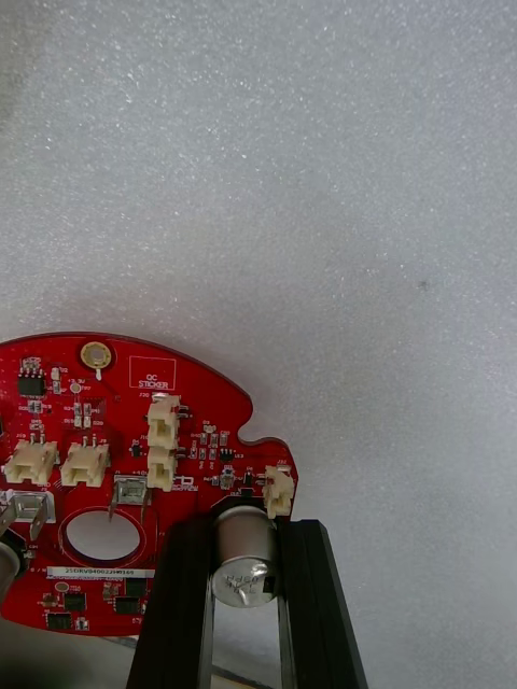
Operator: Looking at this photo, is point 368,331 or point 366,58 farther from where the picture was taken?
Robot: point 368,331
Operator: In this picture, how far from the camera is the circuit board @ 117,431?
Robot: around 10.1 cm
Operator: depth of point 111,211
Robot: around 9.5 cm
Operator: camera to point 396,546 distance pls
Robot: around 14.4 cm
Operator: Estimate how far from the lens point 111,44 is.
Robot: around 8.2 cm
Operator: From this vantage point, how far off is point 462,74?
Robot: around 8.7 cm
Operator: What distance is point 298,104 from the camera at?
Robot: around 8.8 cm
